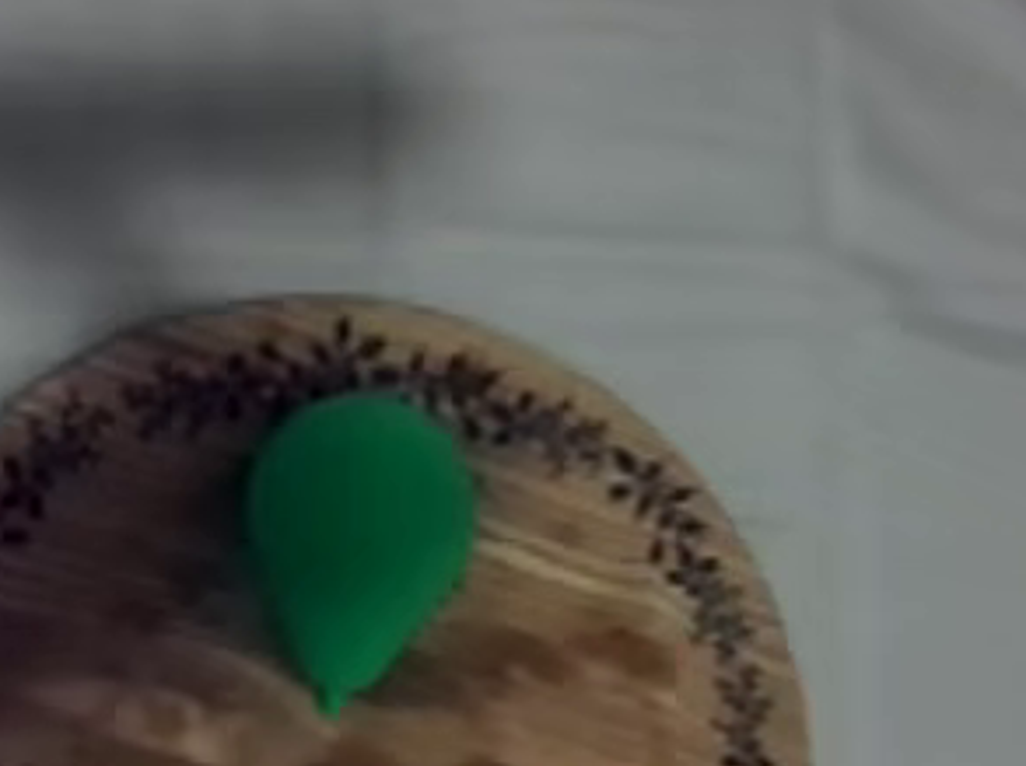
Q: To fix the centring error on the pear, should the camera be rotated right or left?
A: Left
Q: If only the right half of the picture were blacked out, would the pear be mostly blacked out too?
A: No
